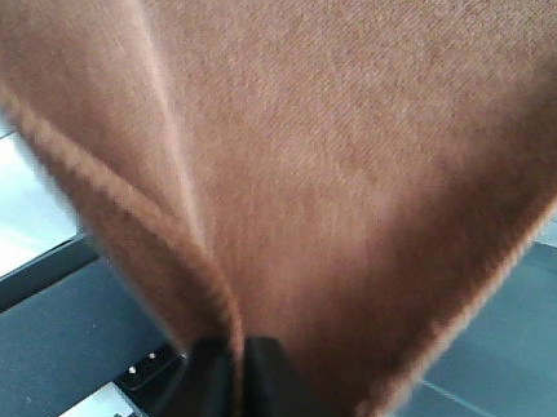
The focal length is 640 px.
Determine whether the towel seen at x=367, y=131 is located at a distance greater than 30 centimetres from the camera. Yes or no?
No.
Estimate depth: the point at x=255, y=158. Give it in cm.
16.3 centimetres.
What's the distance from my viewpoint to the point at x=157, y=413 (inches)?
3.5 inches.
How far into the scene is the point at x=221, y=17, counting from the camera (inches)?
7.0 inches.
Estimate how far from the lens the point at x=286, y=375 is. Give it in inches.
4.0 inches.
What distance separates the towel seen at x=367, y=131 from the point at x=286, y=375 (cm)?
9.2 centimetres.
